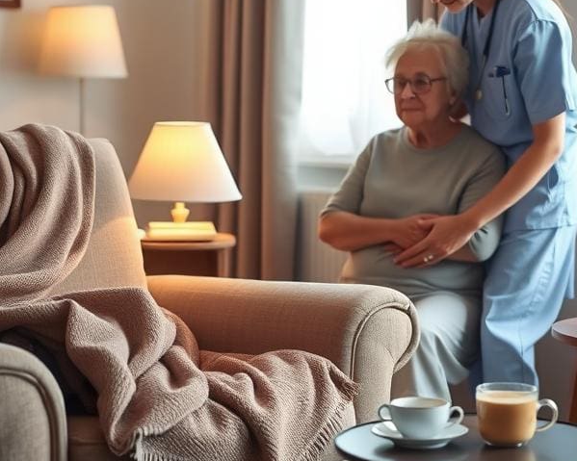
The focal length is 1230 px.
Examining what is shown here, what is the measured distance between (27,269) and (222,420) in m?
0.58

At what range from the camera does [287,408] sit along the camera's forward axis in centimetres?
213

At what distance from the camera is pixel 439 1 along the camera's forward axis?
2915mm

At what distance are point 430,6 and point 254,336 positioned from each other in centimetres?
147

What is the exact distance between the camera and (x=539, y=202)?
2891mm

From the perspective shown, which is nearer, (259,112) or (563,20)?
(563,20)

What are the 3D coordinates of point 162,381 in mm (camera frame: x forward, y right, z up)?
(2090, -213, -255)

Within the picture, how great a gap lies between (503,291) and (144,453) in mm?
1246

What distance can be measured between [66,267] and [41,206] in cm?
13

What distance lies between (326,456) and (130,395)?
15.7 inches

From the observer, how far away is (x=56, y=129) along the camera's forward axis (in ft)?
8.63

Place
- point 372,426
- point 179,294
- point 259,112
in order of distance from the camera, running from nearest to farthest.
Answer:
point 372,426 → point 179,294 → point 259,112

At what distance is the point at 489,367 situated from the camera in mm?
2910

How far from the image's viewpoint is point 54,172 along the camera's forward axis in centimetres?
251

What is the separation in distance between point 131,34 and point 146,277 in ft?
7.56

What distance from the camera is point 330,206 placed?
3.07 meters

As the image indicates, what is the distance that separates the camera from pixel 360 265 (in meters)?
3.01

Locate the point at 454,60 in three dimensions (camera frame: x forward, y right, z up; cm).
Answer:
(295, 40, 41)

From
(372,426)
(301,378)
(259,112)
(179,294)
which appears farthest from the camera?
(259,112)

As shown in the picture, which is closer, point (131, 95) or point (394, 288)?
point (394, 288)

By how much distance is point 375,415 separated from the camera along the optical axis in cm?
238

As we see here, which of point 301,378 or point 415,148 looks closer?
point 301,378

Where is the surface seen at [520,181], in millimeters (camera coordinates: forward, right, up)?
(2813, 532, 112)
